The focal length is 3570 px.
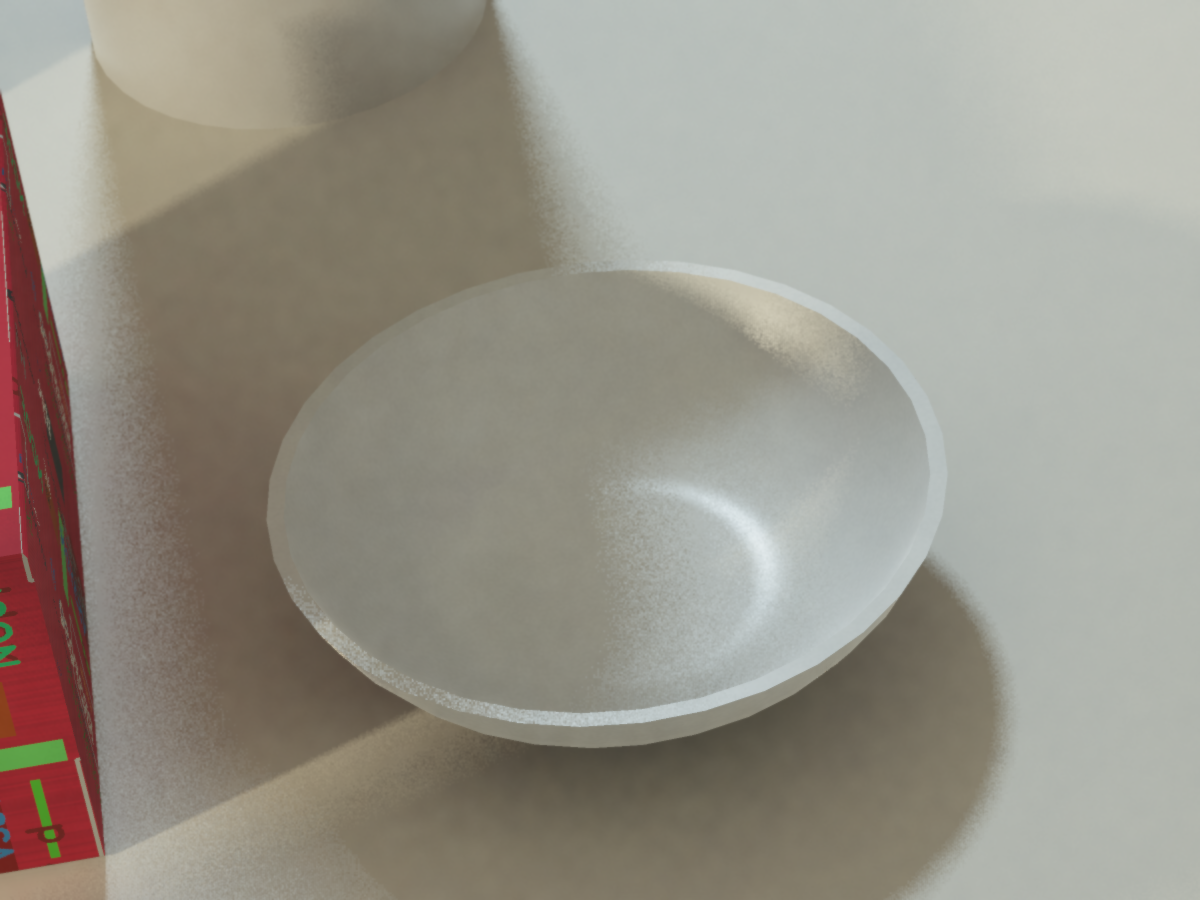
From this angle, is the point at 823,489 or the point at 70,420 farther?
the point at 70,420

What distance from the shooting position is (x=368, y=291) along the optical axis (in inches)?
28.17

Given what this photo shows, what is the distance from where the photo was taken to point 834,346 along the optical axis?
65.1 cm

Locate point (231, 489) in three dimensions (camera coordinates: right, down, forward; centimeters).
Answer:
(-7.0, 0.7, 67.5)

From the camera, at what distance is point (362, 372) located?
0.65 meters

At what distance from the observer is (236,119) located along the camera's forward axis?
757mm

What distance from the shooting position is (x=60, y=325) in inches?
28.15

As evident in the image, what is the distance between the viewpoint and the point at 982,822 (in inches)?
23.61

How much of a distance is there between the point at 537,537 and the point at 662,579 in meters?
0.03

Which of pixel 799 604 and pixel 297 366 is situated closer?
pixel 799 604

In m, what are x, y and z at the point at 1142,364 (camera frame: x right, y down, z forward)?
(0.103, -0.016, 0.681)

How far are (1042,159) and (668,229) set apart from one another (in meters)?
0.08

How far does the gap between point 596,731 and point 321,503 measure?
0.269ft

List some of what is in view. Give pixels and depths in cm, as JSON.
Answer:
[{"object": "bowl", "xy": [607, 500], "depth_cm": 65.9}]

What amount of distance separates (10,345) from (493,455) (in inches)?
4.10

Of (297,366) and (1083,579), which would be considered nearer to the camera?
(1083,579)

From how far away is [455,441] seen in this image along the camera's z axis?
662 mm

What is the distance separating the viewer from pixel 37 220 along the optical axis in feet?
2.43
